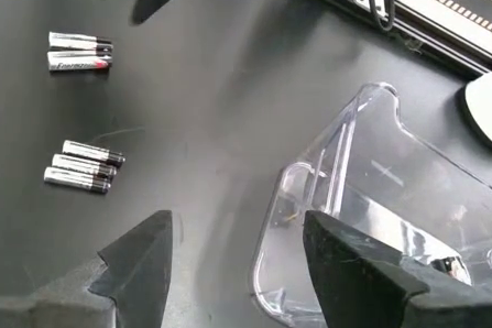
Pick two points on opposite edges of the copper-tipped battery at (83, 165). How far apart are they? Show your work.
Actual size ≈ 4.5 cm
Opposite edges: (53, 159), (116, 173)
Size in pixels = √((116 − 53)² + (173 − 159)²) = 65 px
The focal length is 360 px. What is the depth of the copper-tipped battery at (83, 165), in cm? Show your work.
Depth = focal length × actual size ÷ size in pixels = 360 × 4.5 ÷ 65 = 24.9 cm
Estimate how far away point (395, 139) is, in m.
0.401
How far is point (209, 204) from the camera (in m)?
0.288
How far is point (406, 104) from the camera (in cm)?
44.5
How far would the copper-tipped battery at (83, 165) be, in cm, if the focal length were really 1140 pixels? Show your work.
Depth = focal length × actual size ÷ size in pixels = 1140 × 4.5 ÷ 65 = 78.9 cm
